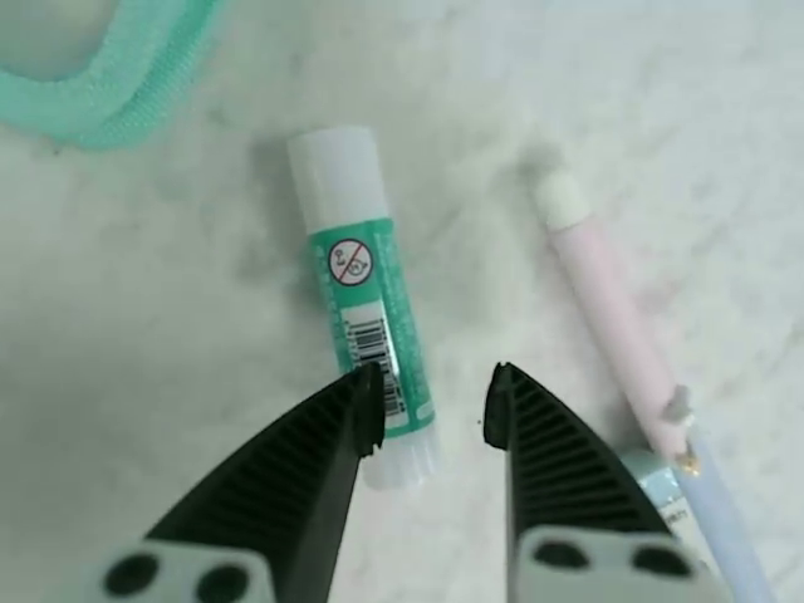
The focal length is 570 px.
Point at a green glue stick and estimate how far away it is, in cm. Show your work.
Location: (336, 162)
Edge pixels: (328, 130), (407, 486)
Apparent span = √((407 - 328)² + (486 - 130)²) = 365 px
True span ≈ 9.2 cm
Distance from the camera = focal length · true span / apparent span = 570 · 9.2 / 365 = 14.4 cm
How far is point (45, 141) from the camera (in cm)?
14.6
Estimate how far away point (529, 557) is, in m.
0.080
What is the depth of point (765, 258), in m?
0.164
